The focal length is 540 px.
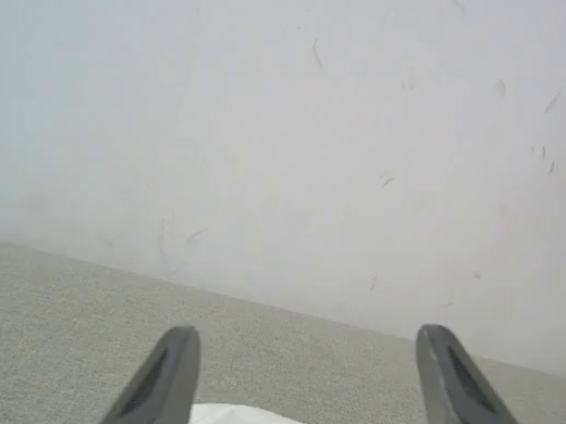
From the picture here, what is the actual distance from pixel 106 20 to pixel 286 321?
1.152 feet

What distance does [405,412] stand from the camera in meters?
0.368

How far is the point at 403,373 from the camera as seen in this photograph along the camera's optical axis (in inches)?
16.64

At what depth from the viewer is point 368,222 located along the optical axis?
0.627 metres

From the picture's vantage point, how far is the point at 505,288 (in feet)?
2.143

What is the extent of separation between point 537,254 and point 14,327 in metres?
0.562

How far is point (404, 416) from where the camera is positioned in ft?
1.190

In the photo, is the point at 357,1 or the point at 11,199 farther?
the point at 11,199

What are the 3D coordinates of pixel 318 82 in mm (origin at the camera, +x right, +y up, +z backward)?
(37, 135, -575)

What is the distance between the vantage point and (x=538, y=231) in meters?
0.624

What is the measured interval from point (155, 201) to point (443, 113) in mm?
336

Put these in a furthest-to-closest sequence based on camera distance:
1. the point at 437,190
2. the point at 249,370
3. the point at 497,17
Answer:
the point at 437,190 > the point at 497,17 > the point at 249,370

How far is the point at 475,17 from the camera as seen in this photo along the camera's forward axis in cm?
54.7

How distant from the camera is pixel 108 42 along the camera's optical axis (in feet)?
1.875

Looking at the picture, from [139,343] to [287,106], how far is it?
1.010 feet

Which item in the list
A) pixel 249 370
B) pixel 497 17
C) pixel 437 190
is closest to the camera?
pixel 249 370

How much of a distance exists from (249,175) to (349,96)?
140mm

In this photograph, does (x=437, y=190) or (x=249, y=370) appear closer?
(x=249, y=370)

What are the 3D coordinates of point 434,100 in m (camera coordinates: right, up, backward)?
(0.163, 0.119, -0.576)

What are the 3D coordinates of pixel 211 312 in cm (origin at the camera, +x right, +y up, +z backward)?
(-6.0, -8.5, -45.0)

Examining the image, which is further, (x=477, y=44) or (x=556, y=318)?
(x=556, y=318)

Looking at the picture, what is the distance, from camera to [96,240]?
0.644 meters

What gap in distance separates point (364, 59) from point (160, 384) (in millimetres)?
524
